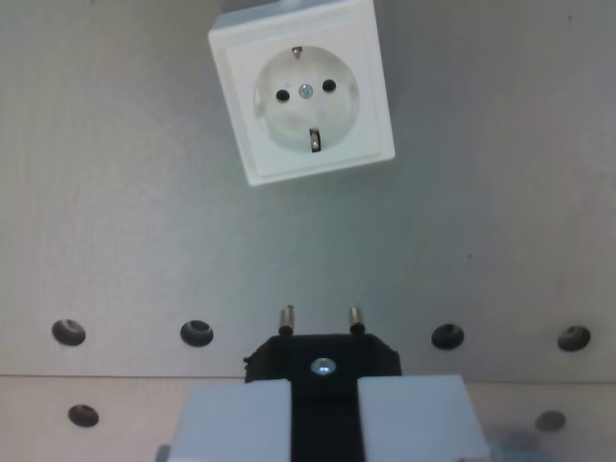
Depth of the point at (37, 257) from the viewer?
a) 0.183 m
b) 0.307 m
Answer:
b
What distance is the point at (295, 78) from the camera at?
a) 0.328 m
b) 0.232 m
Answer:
b
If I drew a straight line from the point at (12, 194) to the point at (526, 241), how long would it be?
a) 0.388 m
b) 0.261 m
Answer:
b
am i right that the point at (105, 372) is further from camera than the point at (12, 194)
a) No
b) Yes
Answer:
b
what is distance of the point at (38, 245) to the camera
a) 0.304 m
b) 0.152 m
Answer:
a
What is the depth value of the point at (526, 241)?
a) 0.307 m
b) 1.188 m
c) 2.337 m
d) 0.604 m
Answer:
a
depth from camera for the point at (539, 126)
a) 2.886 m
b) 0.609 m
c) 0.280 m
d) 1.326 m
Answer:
c
